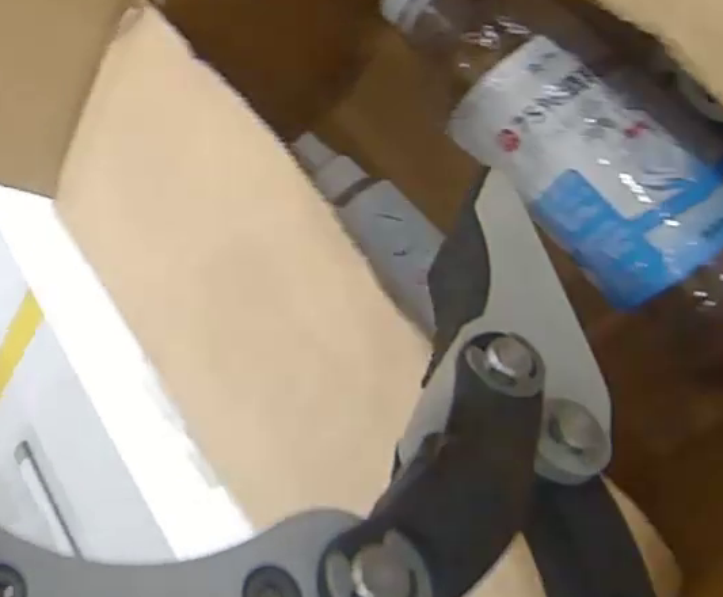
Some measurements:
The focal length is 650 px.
- Estimate the distance from the camera to point <676, 26>.
- about 6.6 inches
- Camera distance of point <54, 440>?
- about 72.2 inches
- Has point <280, 86> got more than 20 inches of space between it and the camera? Return a boolean.
- false
- Along the viewing direction, how far away is point <267, 137>?
- about 7.5 inches
- How far from the camera would you say point <444, 210> is?
- about 13.4 inches
- How far from the camera would you say point <29, 225> is?
- about 22.7 inches
- what depth is point <687, 114> at
- about 10.0 inches
